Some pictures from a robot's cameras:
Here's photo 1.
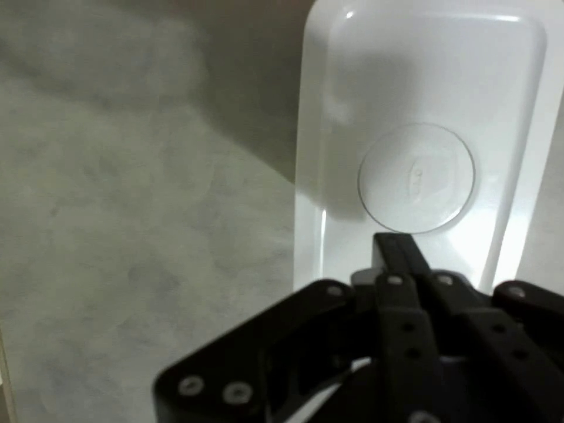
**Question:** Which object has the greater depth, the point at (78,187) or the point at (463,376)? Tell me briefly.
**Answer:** The farther one is the point at (78,187).

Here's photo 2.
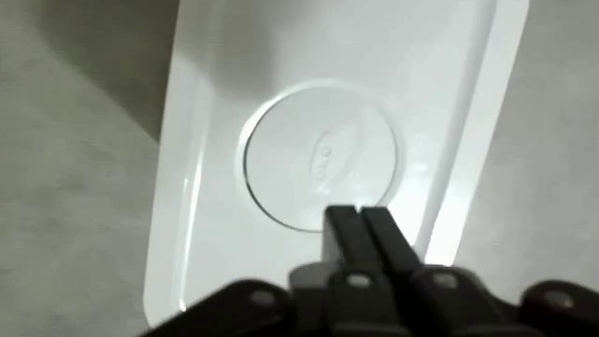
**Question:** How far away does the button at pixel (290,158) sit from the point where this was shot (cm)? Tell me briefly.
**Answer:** Close to 22.2 cm.

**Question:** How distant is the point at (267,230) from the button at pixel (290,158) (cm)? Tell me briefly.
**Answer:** They're about 2.6 cm apart.

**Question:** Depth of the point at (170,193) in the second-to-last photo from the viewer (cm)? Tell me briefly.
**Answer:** 37.6 cm or so.

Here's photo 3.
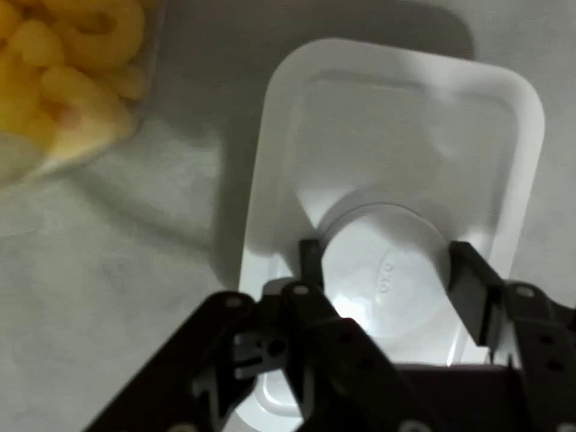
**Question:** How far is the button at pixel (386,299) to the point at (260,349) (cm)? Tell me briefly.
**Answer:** Approximately 7.7 cm.

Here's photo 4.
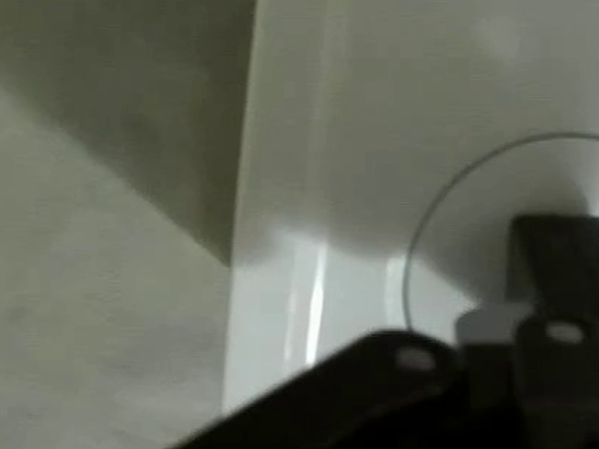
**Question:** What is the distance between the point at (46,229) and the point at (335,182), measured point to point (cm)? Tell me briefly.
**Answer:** My estimate is 16.8 cm.

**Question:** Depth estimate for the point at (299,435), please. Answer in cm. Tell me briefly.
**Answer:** The point at (299,435) sits about 10.7 cm away.

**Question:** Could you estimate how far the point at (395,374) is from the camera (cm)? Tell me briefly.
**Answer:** 11.7 cm from the camera.

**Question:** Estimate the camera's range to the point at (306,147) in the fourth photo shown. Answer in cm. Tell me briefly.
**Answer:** I'd estimate 18.9 cm.

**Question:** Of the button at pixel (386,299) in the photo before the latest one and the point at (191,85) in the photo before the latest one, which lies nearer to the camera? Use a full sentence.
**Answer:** The button at pixel (386,299) in the photo before the latest one is nearer the lens.

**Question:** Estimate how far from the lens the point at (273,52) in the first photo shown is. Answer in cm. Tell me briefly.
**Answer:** 32.5 cm.

